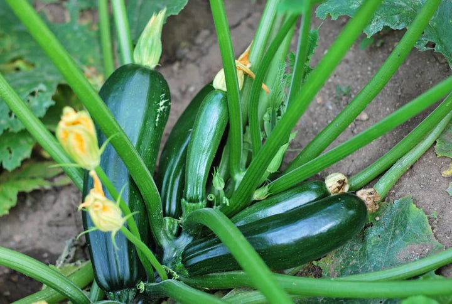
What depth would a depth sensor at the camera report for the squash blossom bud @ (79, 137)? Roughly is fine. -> 56 centimetres or so.
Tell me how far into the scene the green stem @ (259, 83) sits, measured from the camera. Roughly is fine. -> Approximately 71 centimetres.
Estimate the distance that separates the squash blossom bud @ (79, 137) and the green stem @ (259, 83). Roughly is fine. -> It comes to 21 centimetres.
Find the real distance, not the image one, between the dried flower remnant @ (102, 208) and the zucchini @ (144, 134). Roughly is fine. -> Somewhere around 21 centimetres.
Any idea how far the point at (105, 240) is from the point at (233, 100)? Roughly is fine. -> approx 19 centimetres
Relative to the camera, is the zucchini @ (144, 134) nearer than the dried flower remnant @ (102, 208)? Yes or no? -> No
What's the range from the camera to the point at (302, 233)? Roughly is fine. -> Looks like 69 centimetres.
